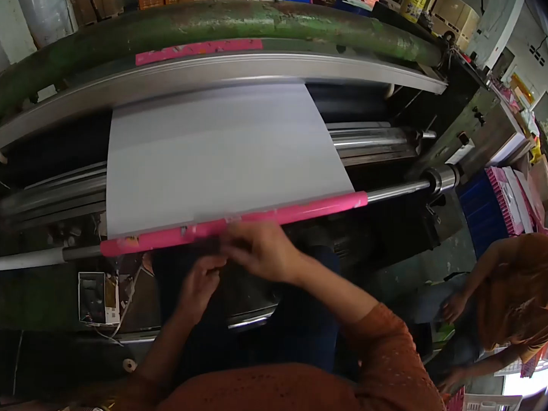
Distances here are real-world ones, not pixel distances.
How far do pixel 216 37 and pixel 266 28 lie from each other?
0.079m

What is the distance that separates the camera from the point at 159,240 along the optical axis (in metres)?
0.315

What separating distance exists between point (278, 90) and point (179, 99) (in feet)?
0.767

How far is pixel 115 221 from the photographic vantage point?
330 mm

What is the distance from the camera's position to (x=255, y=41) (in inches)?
28.44

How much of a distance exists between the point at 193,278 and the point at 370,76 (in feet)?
1.699

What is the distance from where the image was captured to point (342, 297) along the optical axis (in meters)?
0.296

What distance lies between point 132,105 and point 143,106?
29 mm

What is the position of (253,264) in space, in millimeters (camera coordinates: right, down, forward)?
(-26, 76, 294)

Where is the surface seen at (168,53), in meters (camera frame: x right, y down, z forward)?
(-0.350, -0.542, 0.632)

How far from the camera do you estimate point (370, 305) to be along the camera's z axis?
304 mm

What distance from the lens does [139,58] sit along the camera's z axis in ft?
1.954

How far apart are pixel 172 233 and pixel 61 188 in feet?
0.979

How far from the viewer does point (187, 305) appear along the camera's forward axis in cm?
32.6

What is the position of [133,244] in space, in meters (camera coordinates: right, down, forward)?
(-0.212, 0.060, 0.304)

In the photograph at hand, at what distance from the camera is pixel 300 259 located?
303 millimetres

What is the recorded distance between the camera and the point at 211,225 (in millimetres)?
335
